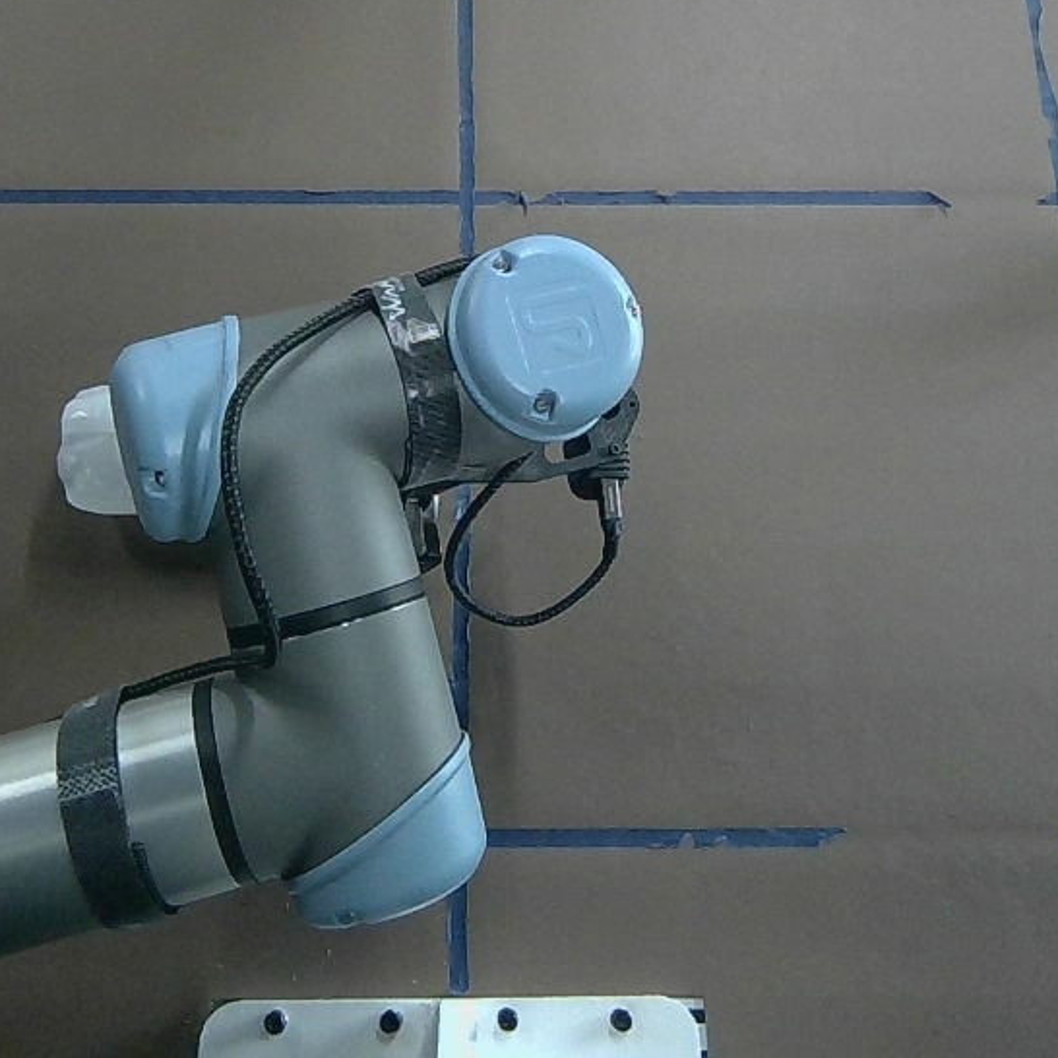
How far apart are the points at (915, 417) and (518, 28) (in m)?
0.376
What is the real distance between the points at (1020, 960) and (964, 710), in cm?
13.3
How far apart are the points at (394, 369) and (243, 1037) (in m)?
0.420
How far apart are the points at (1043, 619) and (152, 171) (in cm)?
62.5
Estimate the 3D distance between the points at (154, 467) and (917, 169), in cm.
61.3
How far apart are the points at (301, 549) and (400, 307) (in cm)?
9.8
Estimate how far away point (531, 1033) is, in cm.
70.6
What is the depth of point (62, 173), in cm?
90.0
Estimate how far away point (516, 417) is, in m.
0.502
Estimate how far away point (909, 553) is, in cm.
81.7
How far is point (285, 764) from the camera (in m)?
0.467
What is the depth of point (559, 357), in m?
0.496
